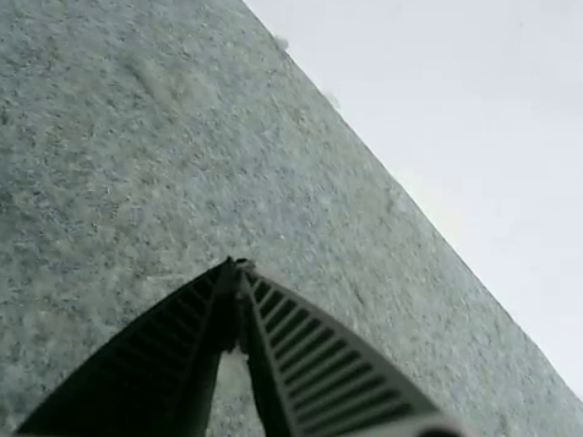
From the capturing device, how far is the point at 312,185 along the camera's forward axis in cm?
35.9

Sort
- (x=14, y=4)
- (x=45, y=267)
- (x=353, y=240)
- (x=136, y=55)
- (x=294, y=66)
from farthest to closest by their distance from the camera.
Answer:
(x=294, y=66) → (x=353, y=240) → (x=136, y=55) → (x=14, y=4) → (x=45, y=267)

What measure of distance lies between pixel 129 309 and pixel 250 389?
6.5 centimetres

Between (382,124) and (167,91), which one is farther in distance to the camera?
(382,124)

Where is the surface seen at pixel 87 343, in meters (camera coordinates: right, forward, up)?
(-0.071, 0.191, -0.043)

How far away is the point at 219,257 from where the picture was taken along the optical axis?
0.853ft

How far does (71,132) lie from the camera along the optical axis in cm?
22.5

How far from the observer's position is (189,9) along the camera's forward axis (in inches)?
13.42

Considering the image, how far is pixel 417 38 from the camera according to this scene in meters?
0.41

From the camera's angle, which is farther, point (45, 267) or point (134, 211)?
point (134, 211)

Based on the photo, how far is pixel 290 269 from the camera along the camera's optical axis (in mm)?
300

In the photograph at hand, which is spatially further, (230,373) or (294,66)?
(294,66)

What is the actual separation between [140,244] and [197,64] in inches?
5.40

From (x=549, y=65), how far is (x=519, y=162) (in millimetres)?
78

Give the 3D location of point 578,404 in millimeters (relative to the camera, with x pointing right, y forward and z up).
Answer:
(281, 563, -182)

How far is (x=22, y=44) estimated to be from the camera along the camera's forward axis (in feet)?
0.74

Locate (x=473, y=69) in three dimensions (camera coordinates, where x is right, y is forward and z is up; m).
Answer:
(0.134, 0.411, 0.110)

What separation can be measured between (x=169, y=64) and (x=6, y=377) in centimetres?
18.9

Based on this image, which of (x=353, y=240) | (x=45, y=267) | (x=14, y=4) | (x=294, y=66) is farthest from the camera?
(x=294, y=66)

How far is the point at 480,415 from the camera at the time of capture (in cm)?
39.5

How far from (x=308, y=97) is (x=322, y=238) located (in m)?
0.13

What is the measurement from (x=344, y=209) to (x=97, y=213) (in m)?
0.20

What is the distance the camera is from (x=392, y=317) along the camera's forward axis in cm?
36.1
